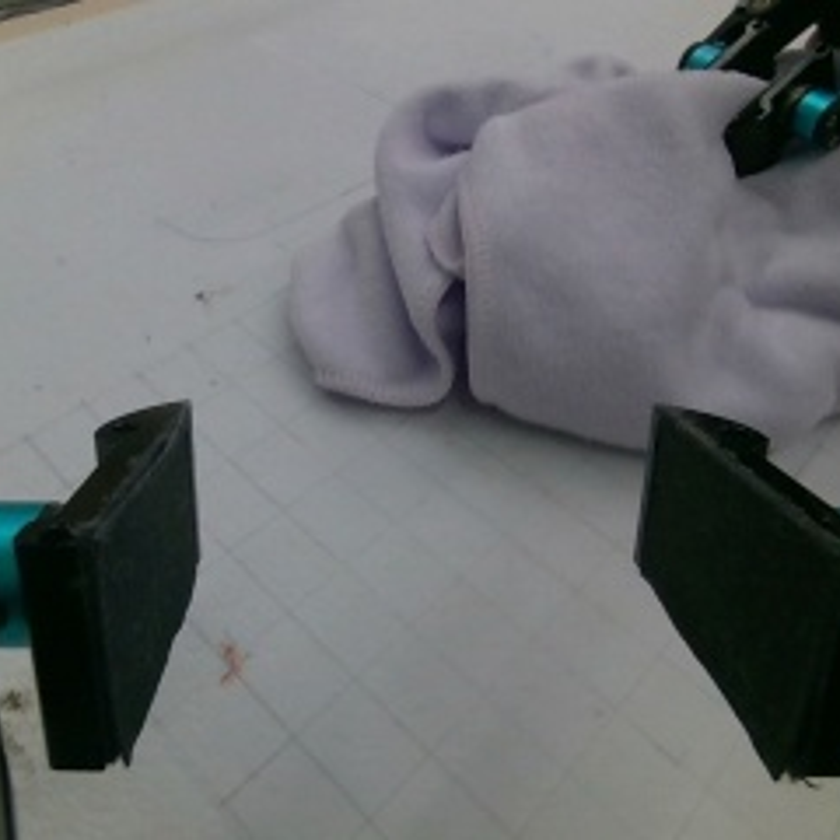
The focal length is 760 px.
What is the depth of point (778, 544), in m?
0.077
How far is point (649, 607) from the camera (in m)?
0.196
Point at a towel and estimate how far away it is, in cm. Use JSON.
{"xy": [656, 264], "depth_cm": 20.4}
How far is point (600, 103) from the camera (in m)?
0.222
